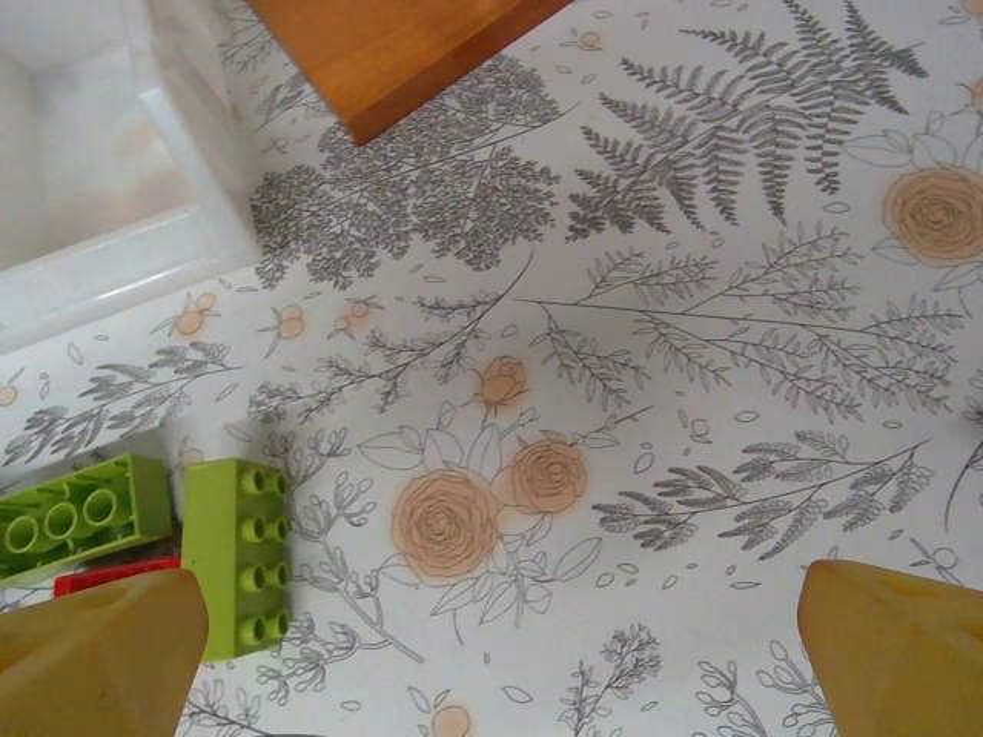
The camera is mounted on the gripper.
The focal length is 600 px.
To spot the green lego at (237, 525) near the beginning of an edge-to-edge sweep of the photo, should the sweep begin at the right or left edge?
left

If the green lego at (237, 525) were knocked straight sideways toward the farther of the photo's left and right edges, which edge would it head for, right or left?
right

